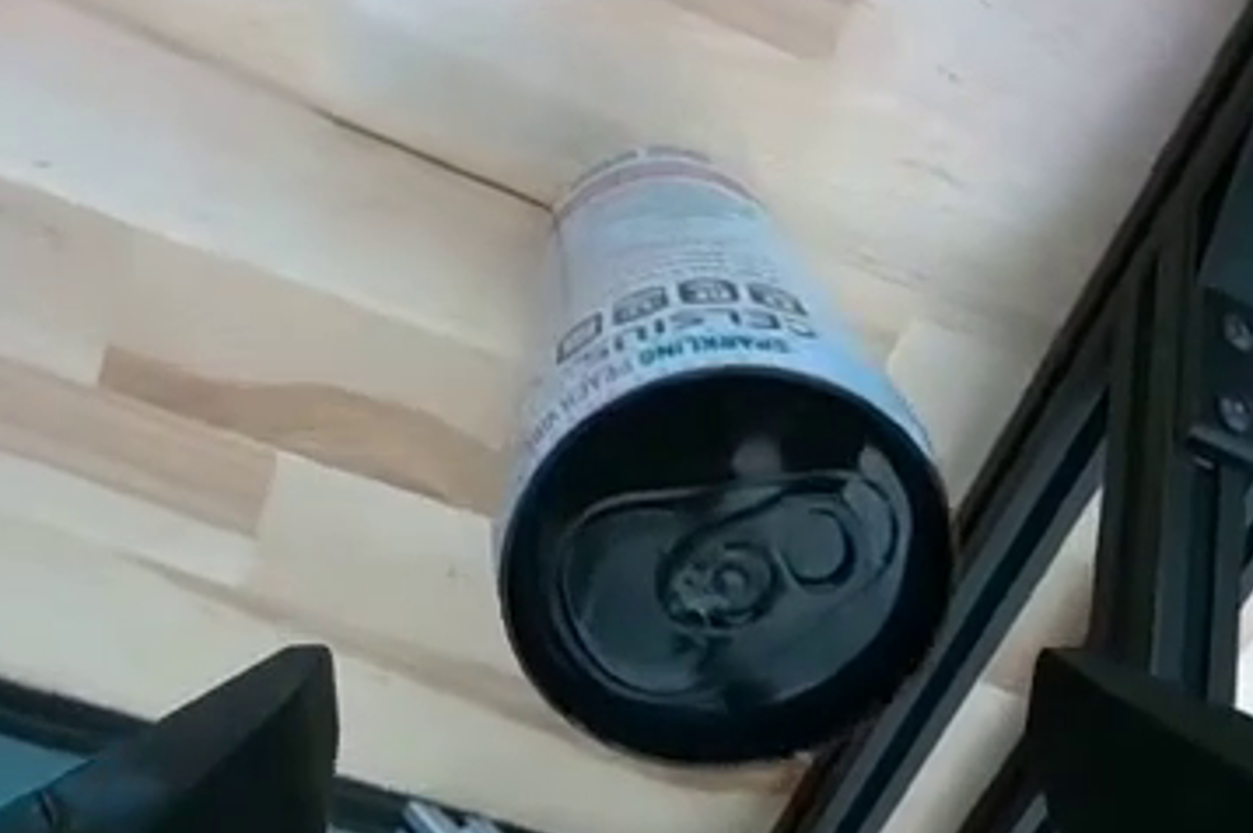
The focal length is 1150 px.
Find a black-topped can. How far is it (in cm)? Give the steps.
Pixel: (726, 544)
Endpoints: (523, 428), (947, 503)
Size in pixels = sqrt((947 - 523)**2 + (503 - 428)**2) = 431 px
Real size ~ 5.1 cm
Depth = focal length * real size / size in pixels = 1150 * 5.1 / 431 = 13.6 cm
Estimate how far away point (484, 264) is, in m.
0.275
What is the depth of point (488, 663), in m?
0.328
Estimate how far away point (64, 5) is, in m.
0.247
